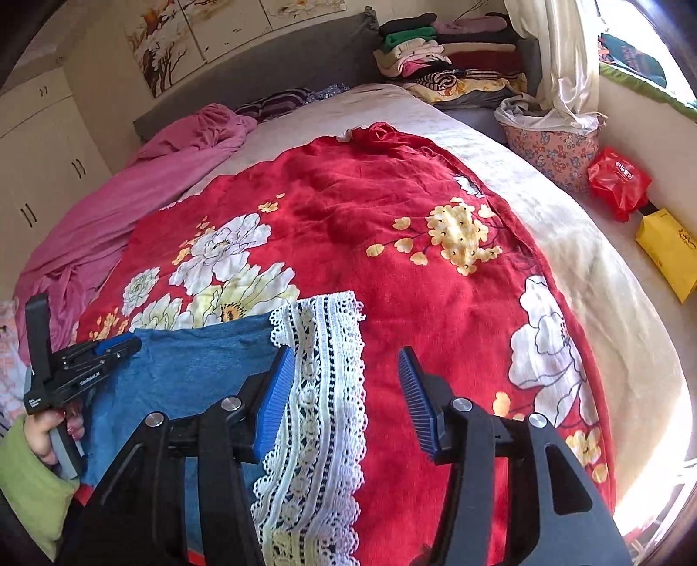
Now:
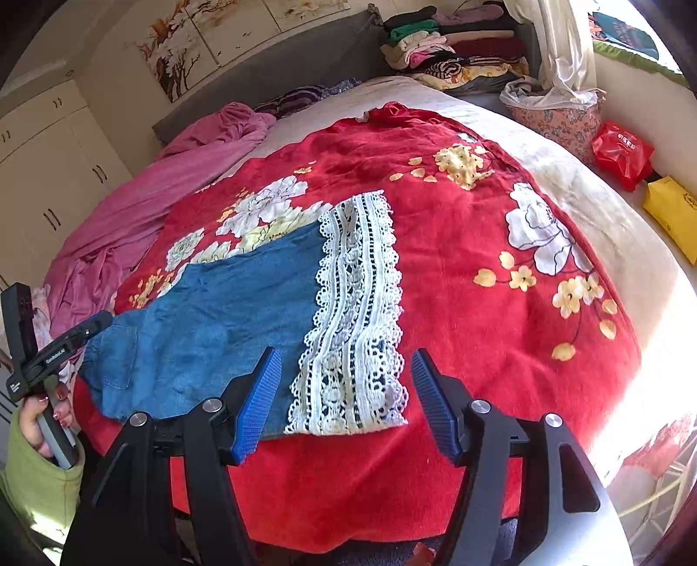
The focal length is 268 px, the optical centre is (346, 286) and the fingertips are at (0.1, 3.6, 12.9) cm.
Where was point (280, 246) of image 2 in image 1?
[226, 342]
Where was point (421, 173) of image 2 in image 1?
[408, 247]
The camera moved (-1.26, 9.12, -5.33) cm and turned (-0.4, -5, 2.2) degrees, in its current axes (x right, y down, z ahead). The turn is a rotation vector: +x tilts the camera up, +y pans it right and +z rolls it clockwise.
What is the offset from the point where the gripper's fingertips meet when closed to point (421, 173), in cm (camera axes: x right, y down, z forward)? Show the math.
In image 1: (408, 247)
Lens distortion: too large to triangulate
Depth by eye ≈ 28.1 cm
Right of the camera ≈ 8.8 cm
Down from the camera ≈ -13.0 cm
Offset = (right, down, depth) - fingertips = (8.8, -13.0, 28.1) - (0.1, 3.6, 12.9) = (8.7, -16.6, 15.2) cm
Between the fingers? no
